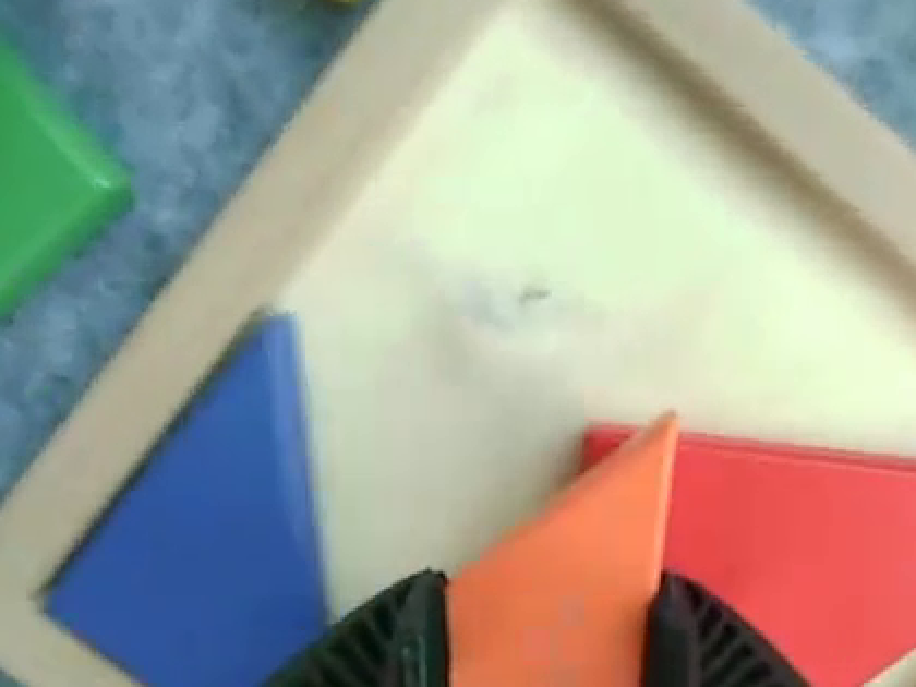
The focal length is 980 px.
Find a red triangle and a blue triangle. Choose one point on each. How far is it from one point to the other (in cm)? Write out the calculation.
Red triangle: at (856, 531), depth ~ 12.2 cm
Blue triangle: at (203, 555), depth ~ 11.9 cm
Gap in the image plane ~ 8.0 cm
Depth gap = 12.2 - 11.9 = 0.3 cm
Straight-line distance = sqrt(gap in the image plane**2 + depth gap**2) = sqrt(8.0**2 + 0.3**2) = 8.0 cm
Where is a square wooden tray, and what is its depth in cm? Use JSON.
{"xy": [856, 193], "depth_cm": 11.8}
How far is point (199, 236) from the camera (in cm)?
12.3
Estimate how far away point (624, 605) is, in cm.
11.3
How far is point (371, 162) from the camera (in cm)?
11.8
